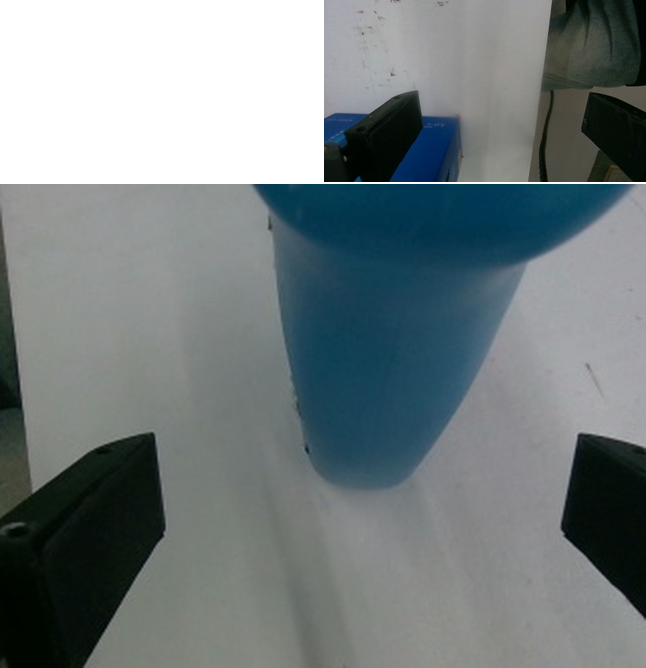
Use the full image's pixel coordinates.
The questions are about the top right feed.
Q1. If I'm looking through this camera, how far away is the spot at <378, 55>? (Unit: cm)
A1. 27.1 cm.

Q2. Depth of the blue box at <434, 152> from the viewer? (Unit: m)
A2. 0.221 m.

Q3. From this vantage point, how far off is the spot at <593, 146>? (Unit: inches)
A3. 42.5 in.

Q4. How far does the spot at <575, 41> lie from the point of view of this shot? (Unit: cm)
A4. 35.1 cm.

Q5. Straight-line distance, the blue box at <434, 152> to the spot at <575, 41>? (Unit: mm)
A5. 347 mm.

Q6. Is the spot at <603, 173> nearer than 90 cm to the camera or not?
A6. No.

